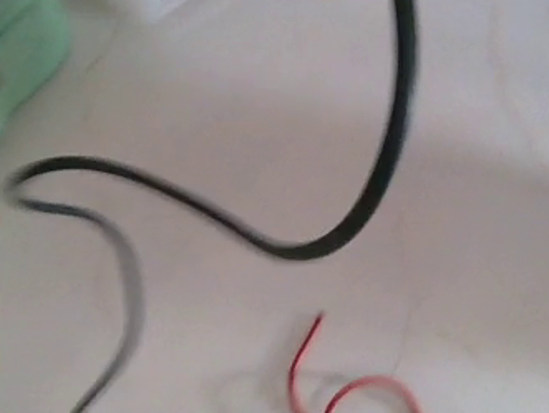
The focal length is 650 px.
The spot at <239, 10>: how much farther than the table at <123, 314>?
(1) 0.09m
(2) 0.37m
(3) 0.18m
1
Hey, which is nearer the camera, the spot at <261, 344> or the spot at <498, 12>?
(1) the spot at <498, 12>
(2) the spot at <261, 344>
2
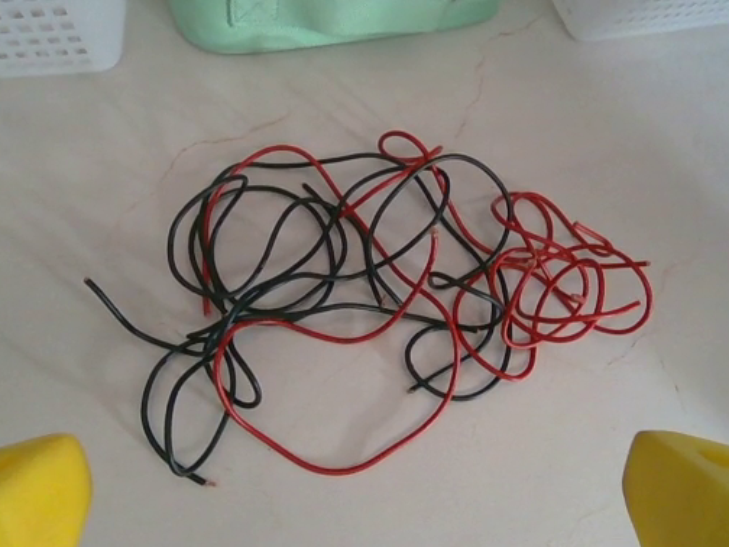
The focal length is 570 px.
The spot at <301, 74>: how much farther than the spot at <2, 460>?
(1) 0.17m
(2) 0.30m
2
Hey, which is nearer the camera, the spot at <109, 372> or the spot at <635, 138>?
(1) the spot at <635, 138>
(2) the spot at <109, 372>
2
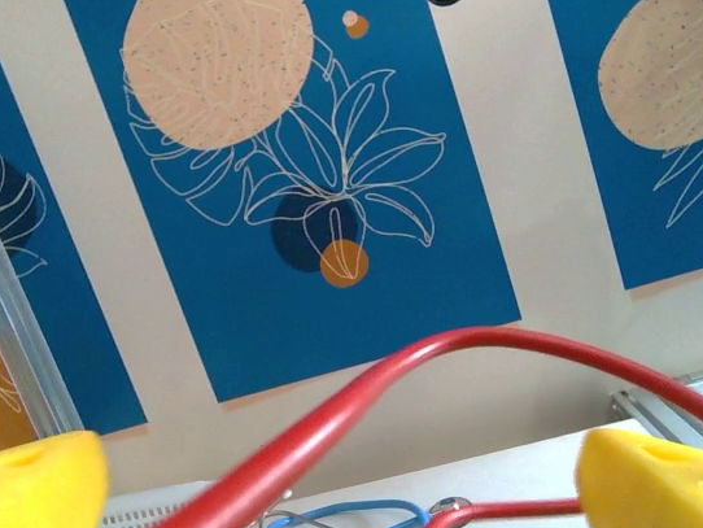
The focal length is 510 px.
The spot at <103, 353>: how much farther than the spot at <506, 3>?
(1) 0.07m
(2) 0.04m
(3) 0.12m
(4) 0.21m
3
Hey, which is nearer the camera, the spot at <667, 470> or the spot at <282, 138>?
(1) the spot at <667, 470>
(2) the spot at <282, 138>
1
